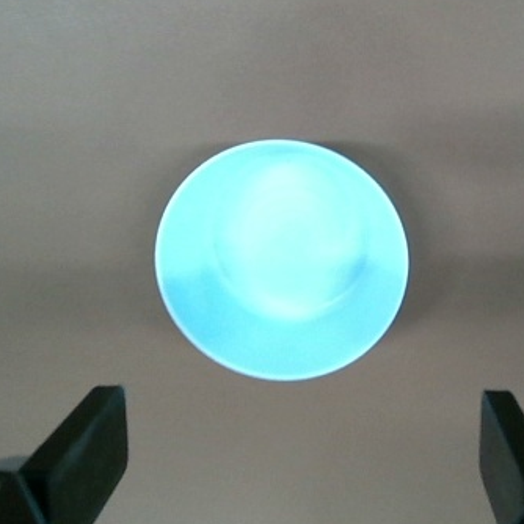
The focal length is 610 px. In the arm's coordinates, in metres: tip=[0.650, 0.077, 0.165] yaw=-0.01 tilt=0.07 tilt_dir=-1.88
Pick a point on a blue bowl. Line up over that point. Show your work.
Blue bowl: at (280, 254)
Spot straight below the gripper: (331, 239)
Offset right in the picture ≈ -0.028 m
Offset up in the picture ≈ -0.009 m
Picture right, in the arm's axes = (cos(yaw), sin(yaw)) = (cos(-0.01), sin(-0.01)) = (1.000, -0.010)
Picture up, in the arm's axes = (-sin(yaw), cos(yaw)) = (0.010, 1.000)
Move = offset right × picture right + offset up × picture up = -0.028 × (1.000, -0.010) + (-0.009) × (0.010, 1.000) = (-0.028, -0.009) m
New position = tip + move = (0.650, 0.077) + (-0.028, -0.009) = (0.622, 0.068) m
Distance to move = √((-0.028)² + (-0.009)²) = 0.029 m
Lined up before the move (within 0.02 m)? 0.029 ≥ 0.02, so no
